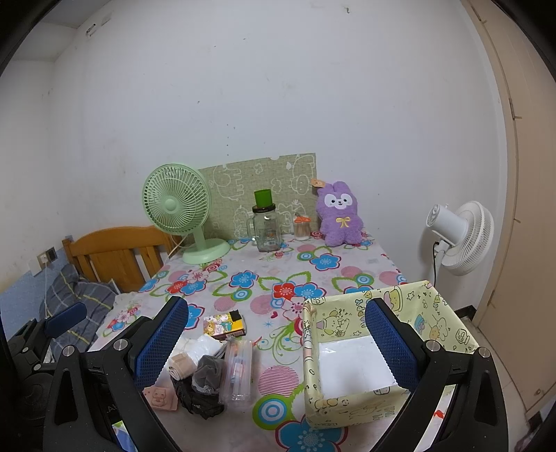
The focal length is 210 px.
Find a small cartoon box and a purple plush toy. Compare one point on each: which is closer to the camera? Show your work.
Small cartoon box: pixel (336, 317), depth ~ 27.7 cm
Purple plush toy: pixel (336, 203), depth ~ 64.1 cm
Comparison: 27.7 < 64.1
Closer: small cartoon box
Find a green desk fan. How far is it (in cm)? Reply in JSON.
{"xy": [176, 196], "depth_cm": 52.5}
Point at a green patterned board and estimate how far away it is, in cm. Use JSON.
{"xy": [232, 182], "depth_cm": 73.4}
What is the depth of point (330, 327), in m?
0.283
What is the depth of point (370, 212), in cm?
73.8
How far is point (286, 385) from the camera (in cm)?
24.7
